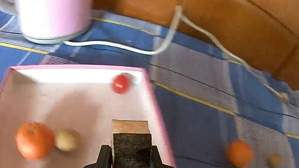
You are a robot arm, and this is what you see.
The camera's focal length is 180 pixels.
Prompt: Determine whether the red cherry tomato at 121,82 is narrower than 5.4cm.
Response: Yes

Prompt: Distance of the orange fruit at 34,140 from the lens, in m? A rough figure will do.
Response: That's 0.15m.

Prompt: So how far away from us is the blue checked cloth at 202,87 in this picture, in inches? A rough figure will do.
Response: About 12in.

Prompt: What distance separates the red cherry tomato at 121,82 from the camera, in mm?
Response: Estimated at 234mm.

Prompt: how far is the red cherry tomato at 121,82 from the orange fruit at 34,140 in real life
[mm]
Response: Looks like 132mm.

